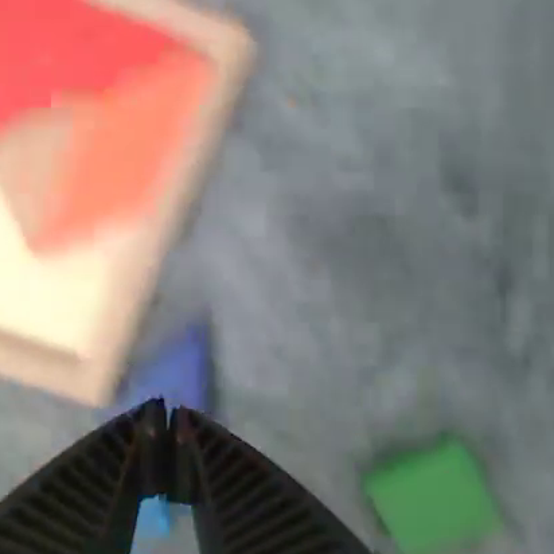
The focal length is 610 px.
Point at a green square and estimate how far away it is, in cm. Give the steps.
Location: (433, 495)
Edge pixels: (382, 521), (484, 477)
Size in the image = √((484 - 382)² + (521 - 477)²) = 111 px
True size ≈ 3.7 cm
Distance from the camera = focal length · true size / size in the image = 610 · 3.7 / 111 = 20.3 cm
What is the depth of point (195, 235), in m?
0.186
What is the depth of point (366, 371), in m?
0.198
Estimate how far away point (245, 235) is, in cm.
18.6
